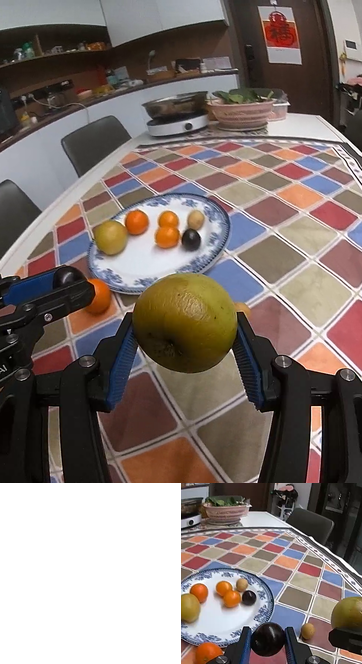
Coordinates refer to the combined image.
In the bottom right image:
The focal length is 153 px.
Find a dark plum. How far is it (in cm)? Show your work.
Pixel: (268, 638)
Endpoints: (255, 653), (281, 626)
Span in the image = √((281 - 255)² + (653 - 626)²) = 37 px
Real span ≈ 2.8 cm
Depth = focal length × real span / span in the image = 153 × 2.8 / 37 = 11.6 cm
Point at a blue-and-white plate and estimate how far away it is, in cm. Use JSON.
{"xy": [264, 609], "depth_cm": 28.6}
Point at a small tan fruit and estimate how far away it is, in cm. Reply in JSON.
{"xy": [307, 631], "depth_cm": 24.6}
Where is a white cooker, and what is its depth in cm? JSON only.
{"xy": [181, 519], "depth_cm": 60.1}
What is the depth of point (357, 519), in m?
1.210
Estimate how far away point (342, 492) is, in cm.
203.6
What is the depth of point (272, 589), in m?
0.353
